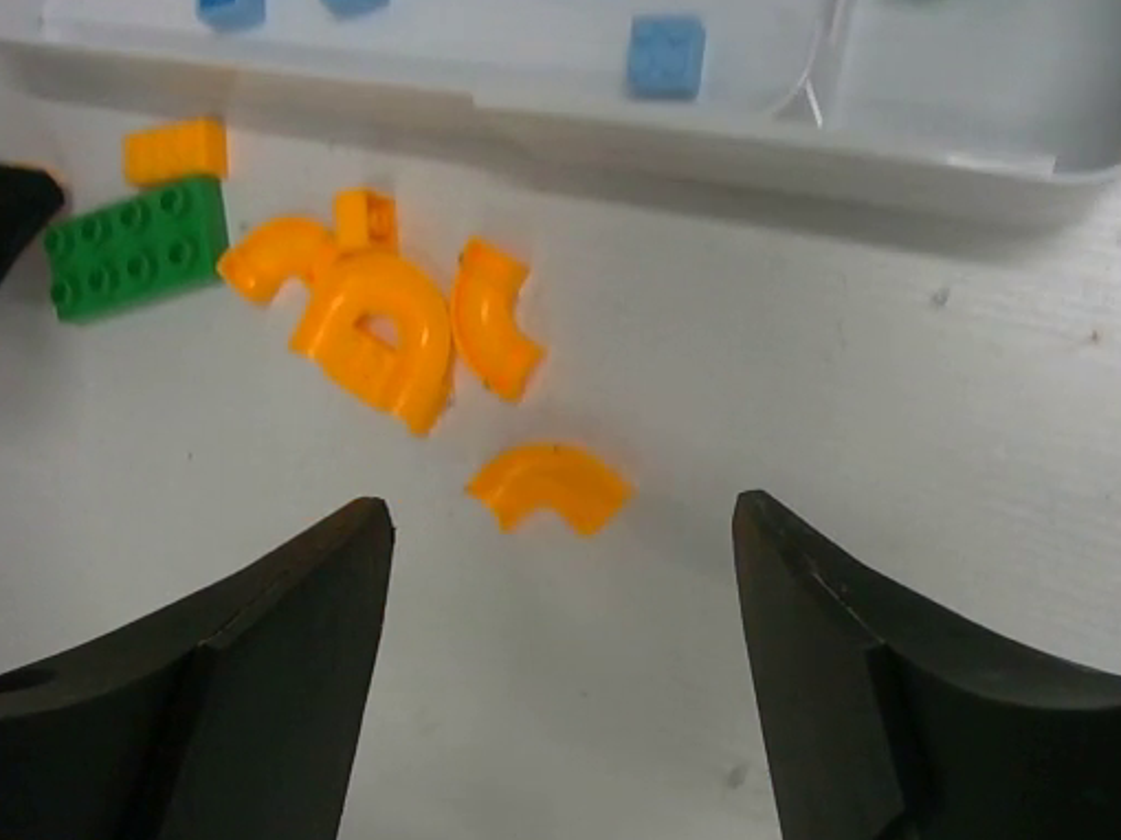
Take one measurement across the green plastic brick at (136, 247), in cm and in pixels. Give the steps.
True size ≈ 3.1 cm
Opposite edges: (123, 202), (152, 299)
Size in the image = √((152 − 123)² + (299 − 202)²) = 101 px
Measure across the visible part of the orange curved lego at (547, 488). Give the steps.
True size ≈ 4.3 cm
Opposite edges: (469, 484), (631, 493)
Size in the image = √((631 − 469)² + (493 − 484)²) = 162 px
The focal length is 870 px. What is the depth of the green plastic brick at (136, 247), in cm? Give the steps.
Depth = focal length × true size ÷ size in the image = 870 × 3.1 ÷ 101 = 26.7 cm
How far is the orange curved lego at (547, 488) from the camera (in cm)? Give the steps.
Depth = focal length × true size ÷ size in the image = 870 × 4.3 ÷ 162 = 23.1 cm
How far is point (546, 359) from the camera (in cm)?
22.8
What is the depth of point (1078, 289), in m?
0.19
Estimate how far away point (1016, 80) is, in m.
0.19
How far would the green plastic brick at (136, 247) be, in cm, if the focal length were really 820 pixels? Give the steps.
Depth = focal length × true size ÷ size in the image = 820 × 3.1 ÷ 101 = 25.2 cm
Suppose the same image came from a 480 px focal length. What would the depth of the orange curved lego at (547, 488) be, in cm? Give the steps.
Depth = focal length × true size ÷ size in the image = 480 × 4.3 ÷ 162 = 12.7 cm
